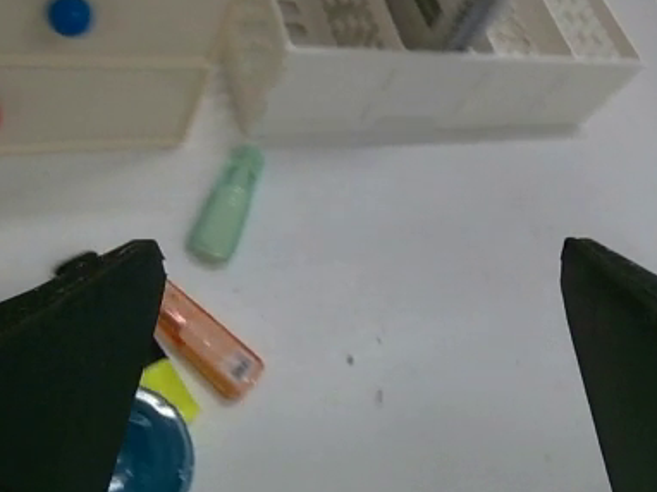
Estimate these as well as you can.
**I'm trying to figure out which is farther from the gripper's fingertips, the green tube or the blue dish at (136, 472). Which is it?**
the green tube

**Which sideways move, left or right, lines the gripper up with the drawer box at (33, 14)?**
left

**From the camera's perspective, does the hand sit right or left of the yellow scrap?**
right

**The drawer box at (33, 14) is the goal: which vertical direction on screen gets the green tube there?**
up

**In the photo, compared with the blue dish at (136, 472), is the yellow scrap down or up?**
up

